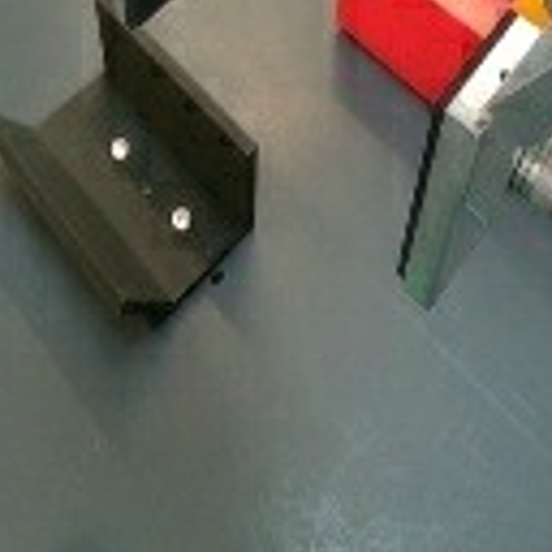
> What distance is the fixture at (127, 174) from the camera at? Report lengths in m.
About 0.361 meters
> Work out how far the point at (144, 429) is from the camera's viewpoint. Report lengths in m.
About 0.309 meters
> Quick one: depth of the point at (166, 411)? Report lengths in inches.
About 12.3 inches
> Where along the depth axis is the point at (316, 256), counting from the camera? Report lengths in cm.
About 35.3 centimeters
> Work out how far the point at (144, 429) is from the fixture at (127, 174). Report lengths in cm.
About 10.9 centimeters
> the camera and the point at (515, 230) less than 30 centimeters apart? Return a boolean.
False
